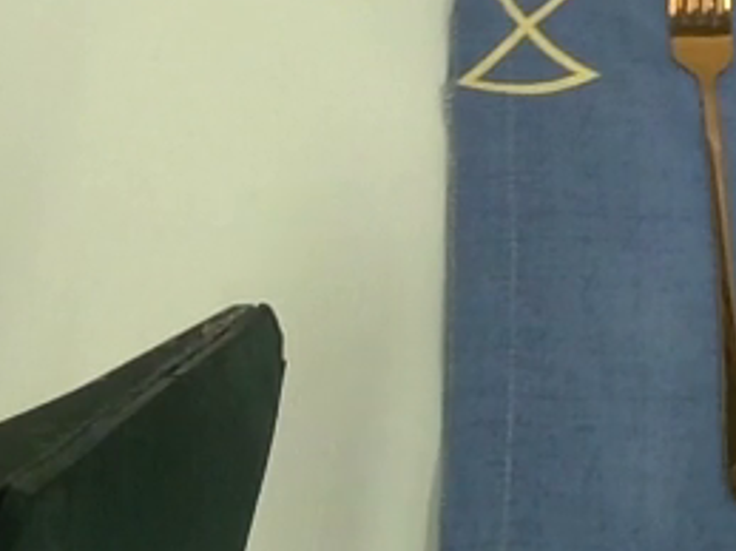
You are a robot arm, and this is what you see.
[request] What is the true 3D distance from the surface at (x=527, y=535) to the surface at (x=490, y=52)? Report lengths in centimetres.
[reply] roughly 17.0 centimetres
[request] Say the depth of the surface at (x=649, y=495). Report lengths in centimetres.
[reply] roughly 34.0 centimetres
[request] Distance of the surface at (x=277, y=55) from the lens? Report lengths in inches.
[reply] roughly 16.2 inches
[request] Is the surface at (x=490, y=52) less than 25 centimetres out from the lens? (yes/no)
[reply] no
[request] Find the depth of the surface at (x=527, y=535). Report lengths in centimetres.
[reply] roughly 34.0 centimetres
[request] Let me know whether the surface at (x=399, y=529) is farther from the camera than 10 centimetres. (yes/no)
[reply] yes
